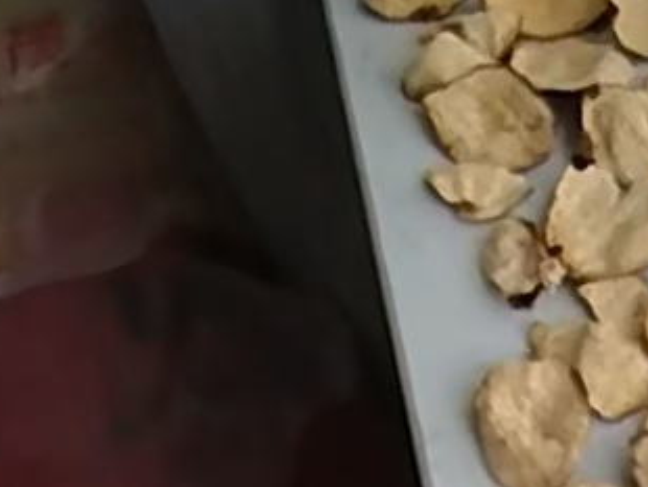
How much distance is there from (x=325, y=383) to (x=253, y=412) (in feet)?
0.188

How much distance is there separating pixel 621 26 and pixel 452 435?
0.187 m

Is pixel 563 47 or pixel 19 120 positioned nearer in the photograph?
pixel 563 47

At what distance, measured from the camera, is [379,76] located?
530 millimetres

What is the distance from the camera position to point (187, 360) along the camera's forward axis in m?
1.029

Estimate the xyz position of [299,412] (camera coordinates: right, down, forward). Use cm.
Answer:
(-1.7, 12.7, 97.2)

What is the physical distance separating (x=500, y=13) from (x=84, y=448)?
601mm

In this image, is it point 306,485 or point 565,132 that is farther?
point 306,485

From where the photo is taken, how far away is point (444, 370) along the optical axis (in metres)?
0.437

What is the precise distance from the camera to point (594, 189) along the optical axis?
0.462 m

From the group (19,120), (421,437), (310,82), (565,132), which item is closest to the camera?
(421,437)

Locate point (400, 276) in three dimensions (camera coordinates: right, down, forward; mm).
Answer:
(28, 12, 473)

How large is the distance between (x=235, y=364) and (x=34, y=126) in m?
0.251

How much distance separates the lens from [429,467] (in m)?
0.418

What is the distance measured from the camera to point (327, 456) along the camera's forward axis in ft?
3.106

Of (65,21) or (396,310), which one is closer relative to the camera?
(396,310)

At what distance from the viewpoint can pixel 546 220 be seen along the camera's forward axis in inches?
17.88

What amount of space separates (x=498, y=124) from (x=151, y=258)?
23.90 inches

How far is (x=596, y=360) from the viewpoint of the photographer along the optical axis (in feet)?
1.352

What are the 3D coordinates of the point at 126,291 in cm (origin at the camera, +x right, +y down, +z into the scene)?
(-16.0, 3.8, 106.1)

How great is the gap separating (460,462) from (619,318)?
7.3 centimetres

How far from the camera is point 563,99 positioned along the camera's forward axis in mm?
480

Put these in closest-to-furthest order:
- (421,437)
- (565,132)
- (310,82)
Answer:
1. (421,437)
2. (565,132)
3. (310,82)
